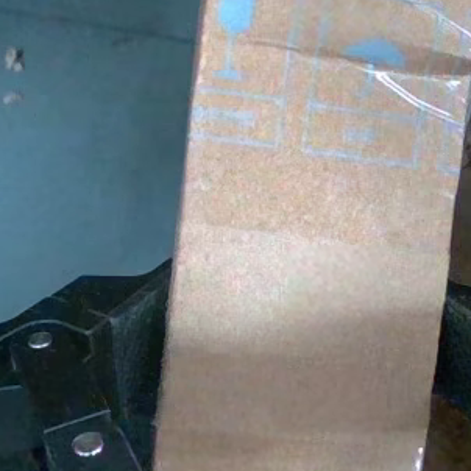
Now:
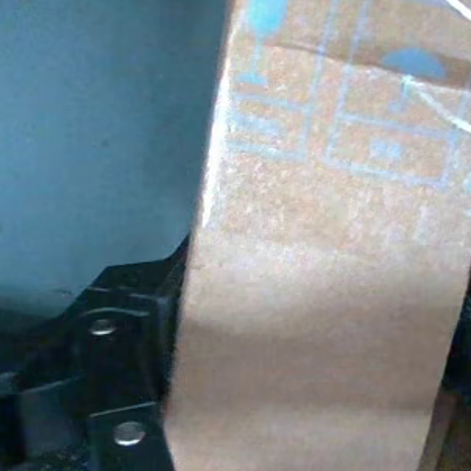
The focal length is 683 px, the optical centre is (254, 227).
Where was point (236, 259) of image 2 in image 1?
moved
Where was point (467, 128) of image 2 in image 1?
moved
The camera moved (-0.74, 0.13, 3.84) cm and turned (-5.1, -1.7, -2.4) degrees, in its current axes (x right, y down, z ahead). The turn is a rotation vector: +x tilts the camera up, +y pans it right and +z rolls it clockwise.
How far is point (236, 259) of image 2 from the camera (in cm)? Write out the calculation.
Match in image 1: it moved, so can't triangulate
Depth: about 12.4 cm
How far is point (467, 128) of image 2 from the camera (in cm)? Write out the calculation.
Match in image 1: it moved, so can't triangulate
Depth: about 11.8 cm
